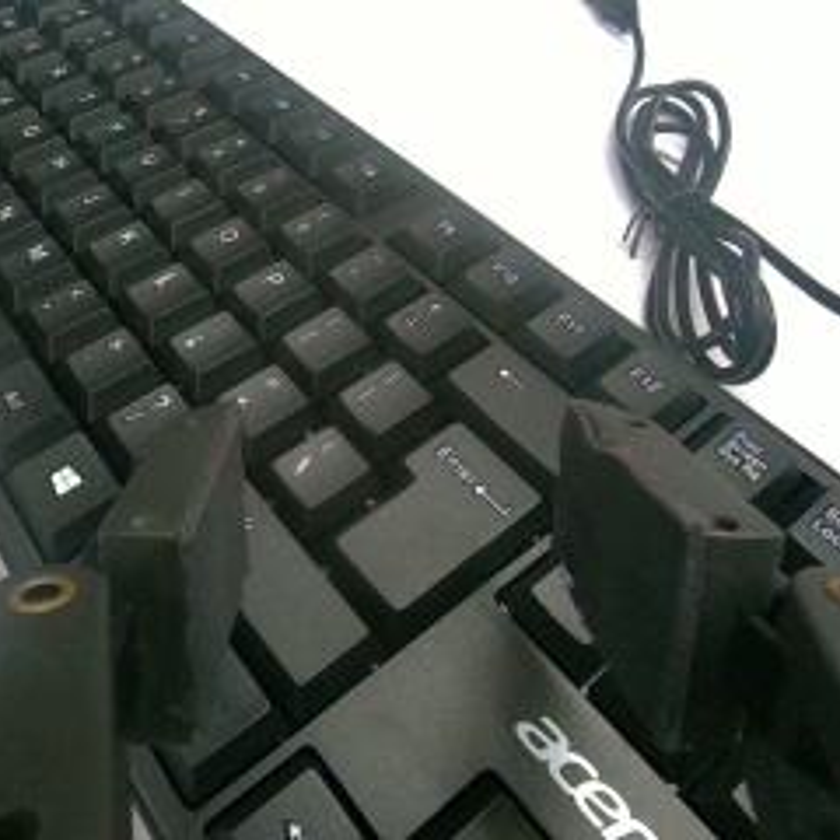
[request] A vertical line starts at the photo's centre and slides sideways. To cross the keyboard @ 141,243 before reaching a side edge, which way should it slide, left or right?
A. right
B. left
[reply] B.
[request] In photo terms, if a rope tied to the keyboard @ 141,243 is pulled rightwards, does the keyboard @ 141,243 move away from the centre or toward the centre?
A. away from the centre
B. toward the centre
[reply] B.
